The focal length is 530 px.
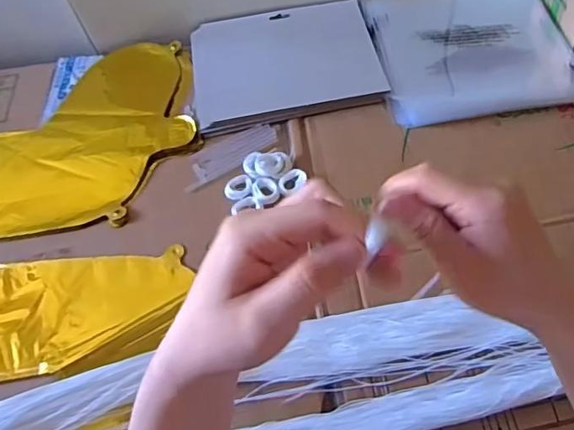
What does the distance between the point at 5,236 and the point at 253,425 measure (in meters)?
0.298

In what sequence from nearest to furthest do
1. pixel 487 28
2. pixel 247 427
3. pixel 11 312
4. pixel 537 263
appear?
pixel 537 263 → pixel 247 427 → pixel 11 312 → pixel 487 28

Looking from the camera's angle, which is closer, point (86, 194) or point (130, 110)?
point (86, 194)

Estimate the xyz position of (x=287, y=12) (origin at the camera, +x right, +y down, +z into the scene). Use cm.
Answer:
(0.2, -25.3, 64.4)

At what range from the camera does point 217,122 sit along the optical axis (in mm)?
560

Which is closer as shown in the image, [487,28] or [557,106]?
[557,106]

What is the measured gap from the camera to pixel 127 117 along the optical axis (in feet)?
1.943

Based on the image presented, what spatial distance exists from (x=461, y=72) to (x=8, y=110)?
0.509 m

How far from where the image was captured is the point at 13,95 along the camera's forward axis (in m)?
0.638

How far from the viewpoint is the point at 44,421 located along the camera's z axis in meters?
0.424

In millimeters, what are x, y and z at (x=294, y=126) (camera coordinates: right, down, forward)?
(10, -95, 559)

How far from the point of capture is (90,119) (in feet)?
1.967

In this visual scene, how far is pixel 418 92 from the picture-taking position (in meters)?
0.555

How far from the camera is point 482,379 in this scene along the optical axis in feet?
1.332

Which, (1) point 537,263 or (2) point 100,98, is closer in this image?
(1) point 537,263

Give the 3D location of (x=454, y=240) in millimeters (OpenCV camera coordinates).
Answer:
(84, 12, 255)

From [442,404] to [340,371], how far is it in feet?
0.268

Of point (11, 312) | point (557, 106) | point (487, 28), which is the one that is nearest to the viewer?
point (11, 312)

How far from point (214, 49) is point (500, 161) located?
35.3cm

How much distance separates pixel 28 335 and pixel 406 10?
53.2 cm

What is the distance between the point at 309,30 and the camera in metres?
0.629

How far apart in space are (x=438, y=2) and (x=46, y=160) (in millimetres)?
493

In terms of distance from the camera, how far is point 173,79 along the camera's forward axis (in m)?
0.621
